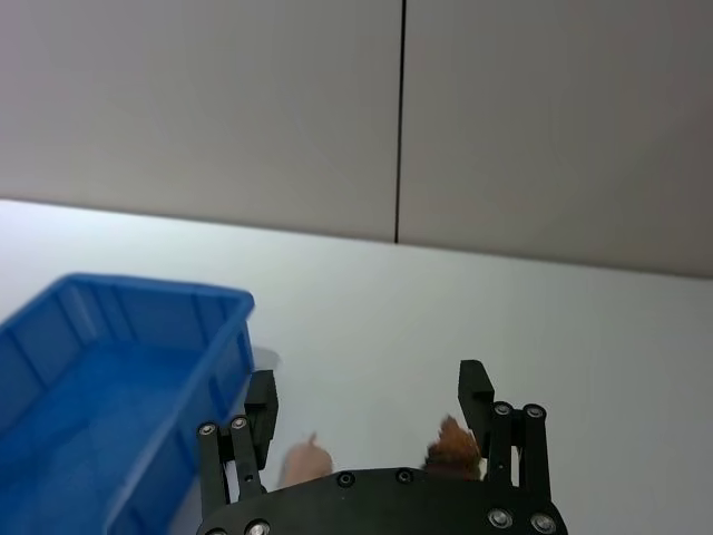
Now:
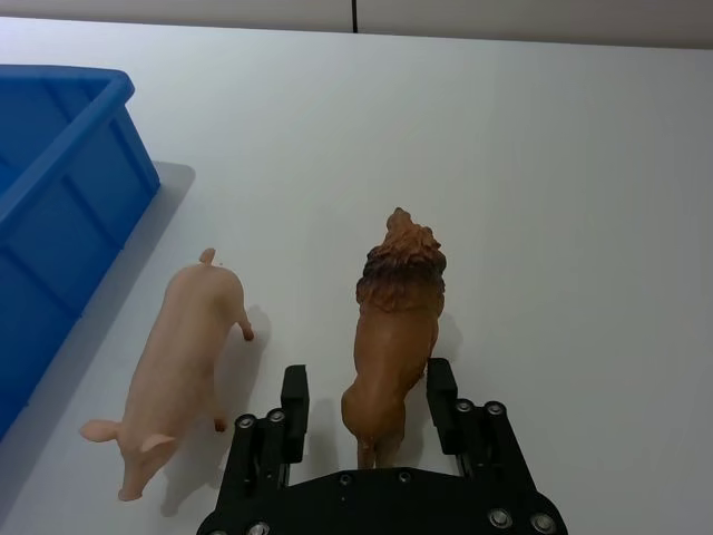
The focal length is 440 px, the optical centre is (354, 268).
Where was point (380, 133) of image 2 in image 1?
[421, 331]
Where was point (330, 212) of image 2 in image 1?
[386, 398]
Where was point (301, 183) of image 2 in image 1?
[363, 371]
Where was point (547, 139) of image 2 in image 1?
[550, 344]
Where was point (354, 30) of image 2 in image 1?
[396, 241]
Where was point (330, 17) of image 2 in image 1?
[378, 229]
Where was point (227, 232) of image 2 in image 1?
[309, 410]
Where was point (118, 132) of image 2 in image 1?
[242, 335]
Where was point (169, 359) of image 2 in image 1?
hidden
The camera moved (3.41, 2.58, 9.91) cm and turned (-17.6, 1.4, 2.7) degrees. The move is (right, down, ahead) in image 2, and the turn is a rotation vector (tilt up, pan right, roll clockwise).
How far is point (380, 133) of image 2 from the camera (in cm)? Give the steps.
In image 1: (421, 331)
Lens distortion: small
With the camera's turn undone = (421, 331) rotated by (17.6, -1.4, -2.7) degrees = (410, 192)
Disparity in y = 192 − 133 = 59 px
Pixels from centre = 192 − 268 = -76 px
Depth = (focal length × move down − pixels from centre × move ahead) / disparity = (440 × 2.58 − (-76) × 9.91) / 59 = (1135.2 − (-753.16)) / 59 = 1888.36 / 59 = 32.0 cm
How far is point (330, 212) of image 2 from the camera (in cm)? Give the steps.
In image 1: (386, 398)
Lens distortion: small
With the camera's turn undone = (386, 398) rotated by (17.6, -1.4, -2.7) degrees = (377, 258)
Disparity in x = 377 − 330 = 47 px
Pixels from centre = 377 − 354 = 23 px
Depth = (focal length × move right − pixels from centre × move ahead) / disparity = (440 × 3.41 − 23 × 9.91) / 47 = (1500.4 − 227.93) / 47 = 1272.47 / 47 = 27.1 cm
